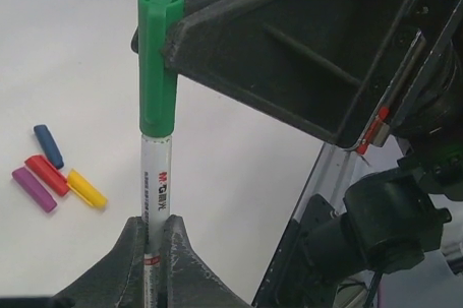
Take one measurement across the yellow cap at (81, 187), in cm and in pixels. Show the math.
Actual size ≈ 4.0 cm
Opposite edges: (68, 175), (103, 207)
Size in the image = √((103 - 68)² + (207 - 175)²) = 47 px
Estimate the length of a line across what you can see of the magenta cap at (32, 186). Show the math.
Actual size ≈ 4.2 cm
Opposite edges: (16, 169), (53, 209)
Size in the image = √((53 - 16)² + (209 - 169)²) = 54 px
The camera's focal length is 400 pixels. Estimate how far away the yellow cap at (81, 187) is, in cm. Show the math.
Depth = focal length × actual size / size in the image = 400 × 4.0 / 47 = 34.0 cm
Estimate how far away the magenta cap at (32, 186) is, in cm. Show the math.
Depth = focal length × actual size / size in the image = 400 × 4.2 / 54 = 31.1 cm
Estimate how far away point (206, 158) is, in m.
0.460
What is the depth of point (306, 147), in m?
0.610
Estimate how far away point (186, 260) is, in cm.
10.3
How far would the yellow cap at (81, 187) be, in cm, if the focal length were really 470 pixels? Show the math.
Depth = focal length × actual size / size in the image = 470 × 4.0 / 47 = 40.0 cm
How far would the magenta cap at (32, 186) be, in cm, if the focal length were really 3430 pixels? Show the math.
Depth = focal length × actual size / size in the image = 3430 × 4.2 / 54 = 266.8 cm
